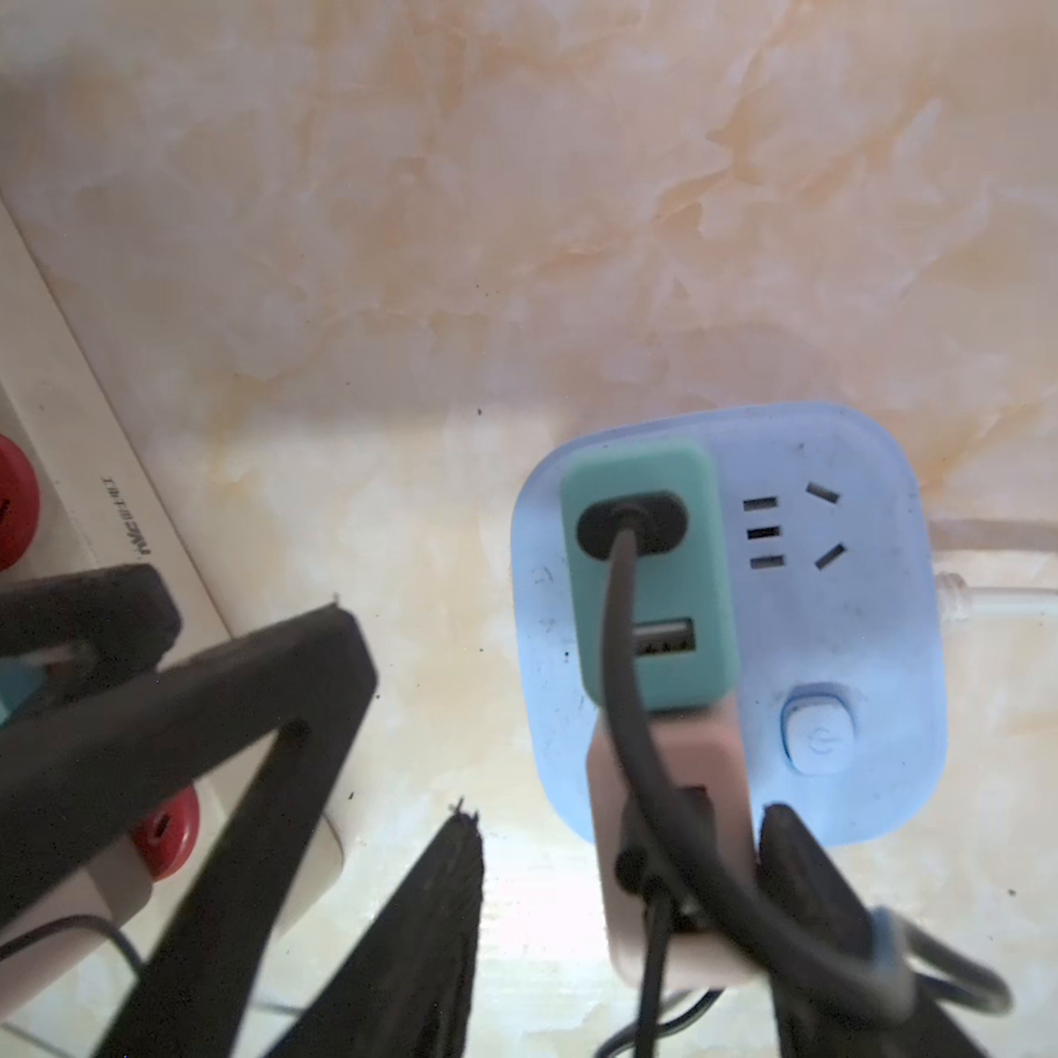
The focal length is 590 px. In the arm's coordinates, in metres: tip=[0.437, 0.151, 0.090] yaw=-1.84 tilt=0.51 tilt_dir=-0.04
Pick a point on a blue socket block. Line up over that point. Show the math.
Blue socket block: pixel (845, 597)
Where the gripper would land: (622, 848)
Gap right in the image ≈ 0.046 m
Gap up in the image ≈ 0.033 m
Image right, in the arm's axes = (cos(yaw), sin(yaw)) = (cos(-1.84), sin(-1.84)) = (-0.266, -0.964)
Image up, in the arm's axes = (-sin(yaw), cos(yaw)) = (0.964, -0.266)
Move = gap right * image right + gap up * image up = 0.046 * (-0.266, -0.964) + 0.033 * (0.964, -0.266) = (0.020, -0.053) m
New position = tip + move = (0.437, 0.151) + (0.020, -0.053) = (0.457, 0.098) m
Distance to move = sqrt(0.020^2 + (-0.053)^2) = 0.057 m
Lined up to begin with (within 0.02 m)? 0.057 >= 0.02, so no
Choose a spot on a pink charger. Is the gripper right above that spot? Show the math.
Pink charger: pixel (712, 760)
Where the gripper would land: (622, 848)
Gap right in the image ≈ 0.015 m
Gap up in the image ≈ 0.014 m
Image right, in the arm's axes = (cos(yaw), sin(yaw)) = (cos(-1.84), sin(-1.84)) = (-0.266, -0.964)
Image up, in the arm's axes = (-sin(yaw), cos(yaw)) = (0.964, -0.266)
Move = gap right * image right + gap up * image up = 0.015 * (-0.266, -0.964) + 0.014 * (0.964, -0.266) = (0.010, -0.018) m
New position = tip + move = (0.437, 0.151) + (0.010, -0.018) = (0.447, 0.133) m
Distance to move = sqrt(0.010^2 + (-0.018)^2) = 0.021 m
Lined up (within 0.02 m)? 0.021 >= 0.02, so no
